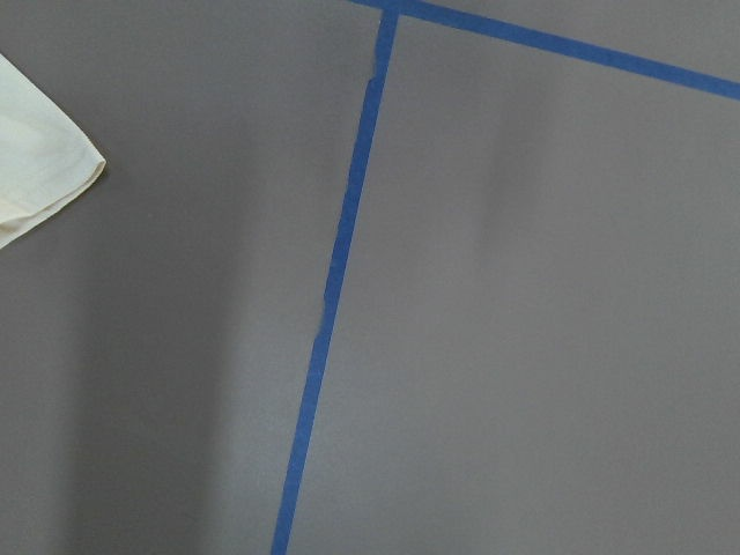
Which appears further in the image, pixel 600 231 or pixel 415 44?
pixel 600 231

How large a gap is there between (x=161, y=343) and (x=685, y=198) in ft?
1.110

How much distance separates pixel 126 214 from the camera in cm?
31.4

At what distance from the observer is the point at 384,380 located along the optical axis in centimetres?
33.7

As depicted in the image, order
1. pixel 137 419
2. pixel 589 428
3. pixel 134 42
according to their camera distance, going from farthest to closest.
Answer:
1. pixel 589 428
2. pixel 137 419
3. pixel 134 42

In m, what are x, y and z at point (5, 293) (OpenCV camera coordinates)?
(-0.216, 0.010, 0.314)

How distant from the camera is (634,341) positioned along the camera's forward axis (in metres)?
0.346

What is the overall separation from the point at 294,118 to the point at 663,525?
1.187 ft

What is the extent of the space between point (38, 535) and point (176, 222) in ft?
0.704

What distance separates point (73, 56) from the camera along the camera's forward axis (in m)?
0.303

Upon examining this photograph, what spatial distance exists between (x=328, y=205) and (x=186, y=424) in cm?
16.1

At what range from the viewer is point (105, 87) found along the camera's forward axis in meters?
0.306

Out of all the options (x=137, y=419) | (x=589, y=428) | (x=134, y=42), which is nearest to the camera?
(x=134, y=42)

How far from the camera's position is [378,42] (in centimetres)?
31.4

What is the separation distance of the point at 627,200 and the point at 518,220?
0.071 meters

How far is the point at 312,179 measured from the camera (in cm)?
31.9

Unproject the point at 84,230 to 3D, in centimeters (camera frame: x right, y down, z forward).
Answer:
(-16.8, -2.7, 31.4)

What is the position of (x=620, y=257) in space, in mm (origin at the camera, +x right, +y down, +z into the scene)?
(158, -12, 339)

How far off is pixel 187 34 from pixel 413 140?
14.3 centimetres

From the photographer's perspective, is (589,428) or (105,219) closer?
(105,219)

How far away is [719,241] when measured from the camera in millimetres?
343

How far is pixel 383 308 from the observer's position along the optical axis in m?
0.331

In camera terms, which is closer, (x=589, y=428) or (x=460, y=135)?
(x=460, y=135)
